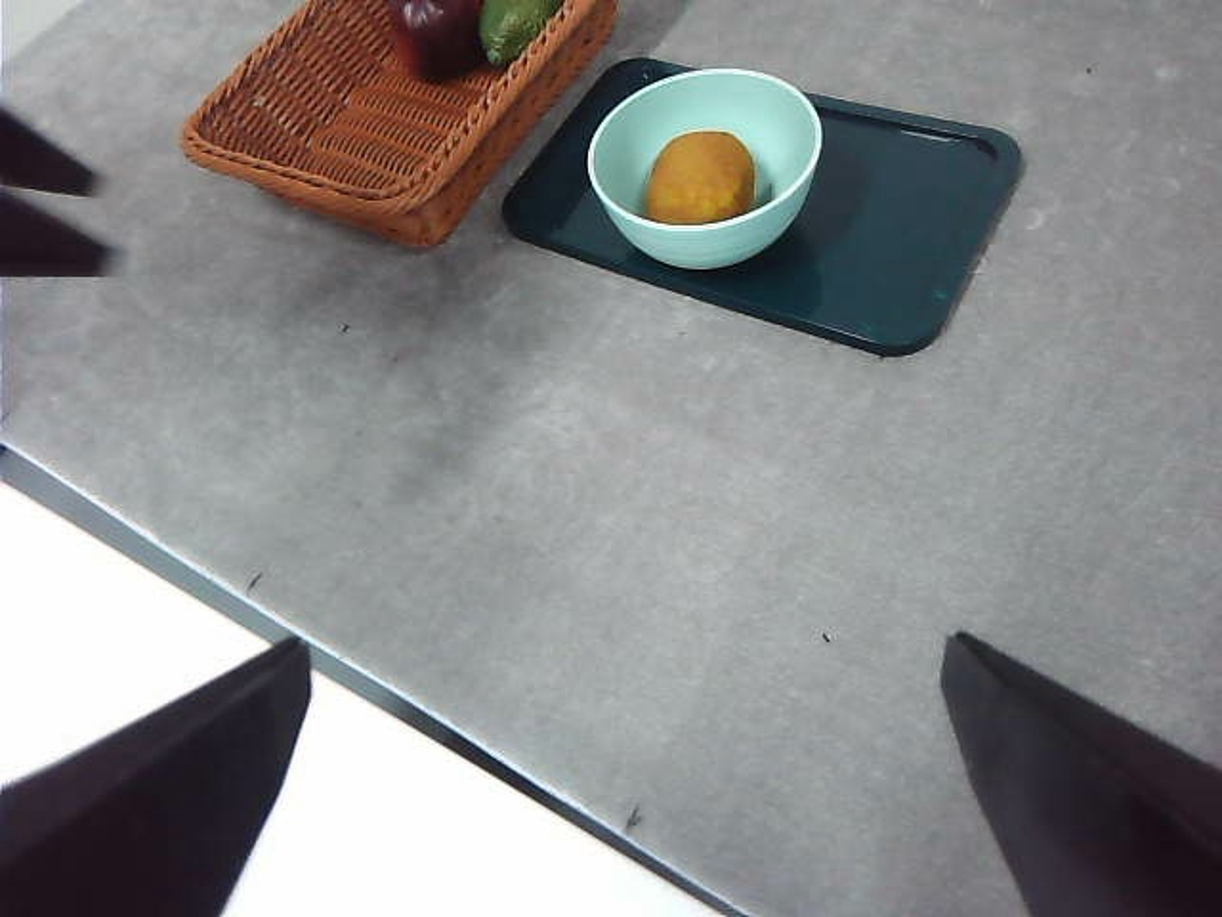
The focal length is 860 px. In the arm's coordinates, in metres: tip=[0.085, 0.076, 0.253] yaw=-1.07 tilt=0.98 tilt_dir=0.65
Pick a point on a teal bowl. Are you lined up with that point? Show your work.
Teal bowl: at (760, 109)
Going straight down, the gripper lands at: (766, 894)
Error right in the picture ≈ 0.034 m
Error up in the picture ≈ 0.376 m
Picture right, in the arm's axes = (cos(yaw), sin(yaw)) = (cos(-1.07), sin(-1.07)) = (0.480, -0.877)
Picture up, in the arm's axes = (-sin(yaw), cos(yaw)) = (0.877, 0.480)
Move = error right × picture right + error up × picture up = 0.034 × (0.480, -0.877) + 0.376 × (0.877, 0.480) = (0.346, 0.151) m
Goal = tip + move = (0.085, 0.076) + (0.346, 0.151) = (0.431, 0.227) m
Distance to move = √(0.346² + 0.151²) = 0.378 m
Lined up (within 0.02 m)? 0.378 ≥ 0.02, so no
